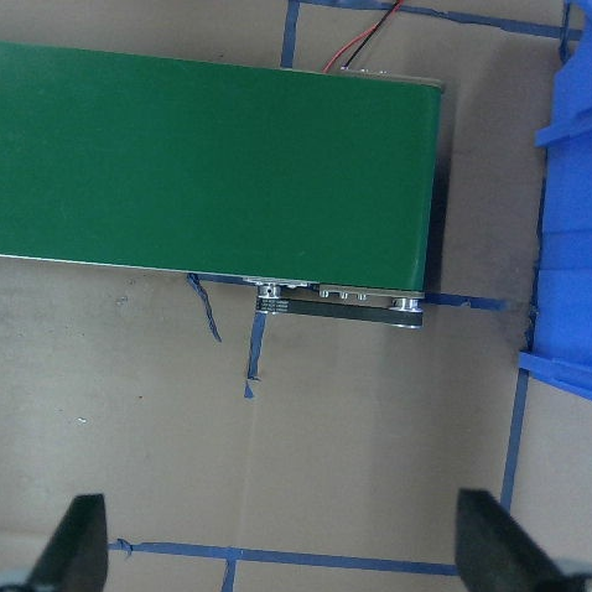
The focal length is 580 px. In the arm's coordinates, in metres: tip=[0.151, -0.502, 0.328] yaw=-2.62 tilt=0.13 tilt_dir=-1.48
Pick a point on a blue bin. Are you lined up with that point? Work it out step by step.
Blue bin: at (581, 346)
Where the gripper would land: (229, 368)
Gap right in the picture ≈ 0.261 m
Gap up in the picture ≈ 0.019 m
Picture right, in the arm's axes = (cos(yaw), sin(yaw)) = (cos(-2.62), sin(-2.62)) = (-0.867, -0.498)
Picture up, in the arm's axes = (-sin(yaw), cos(yaw)) = (0.498, -0.867)
Move = gap right × picture right + gap up × picture up = 0.261 × (-0.867, -0.498) + 0.019 × (0.498, -0.867) = (-0.217, -0.146) m
Target = tip + move = (0.151, -0.502) + (-0.217, -0.146) = (-0.066, -0.648) m
Distance to move = √((-0.217)² + (-0.146)²) = 0.262 m
Lined up (within 0.02 m)? 0.262 ≥ 0.02, so no
